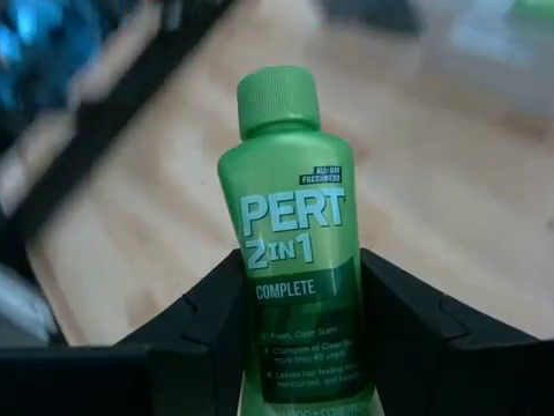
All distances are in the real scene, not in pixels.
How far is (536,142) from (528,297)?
10.6 cm

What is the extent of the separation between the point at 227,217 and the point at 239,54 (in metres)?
0.196

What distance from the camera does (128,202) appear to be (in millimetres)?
396

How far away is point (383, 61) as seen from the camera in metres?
0.333

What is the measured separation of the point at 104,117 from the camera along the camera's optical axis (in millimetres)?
440

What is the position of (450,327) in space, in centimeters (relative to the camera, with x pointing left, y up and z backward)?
(-2.9, -2.0, -6.3)

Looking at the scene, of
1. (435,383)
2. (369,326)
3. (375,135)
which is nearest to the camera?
(435,383)

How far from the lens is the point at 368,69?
0.336m

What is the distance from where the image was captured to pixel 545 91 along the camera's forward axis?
0.263m

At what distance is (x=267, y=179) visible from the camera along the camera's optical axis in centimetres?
9.0

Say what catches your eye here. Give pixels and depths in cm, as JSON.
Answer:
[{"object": "bright green little bottle", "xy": [294, 266], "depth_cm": 8.6}]

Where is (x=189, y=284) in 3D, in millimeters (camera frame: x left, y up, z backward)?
(75, -66, -323)

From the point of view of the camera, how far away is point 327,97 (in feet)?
1.126

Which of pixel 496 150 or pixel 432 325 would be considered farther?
pixel 496 150

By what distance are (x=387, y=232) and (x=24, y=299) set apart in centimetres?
36.4

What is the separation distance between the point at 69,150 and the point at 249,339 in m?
0.441

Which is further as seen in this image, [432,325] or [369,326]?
[369,326]

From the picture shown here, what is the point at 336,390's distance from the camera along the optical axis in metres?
0.084
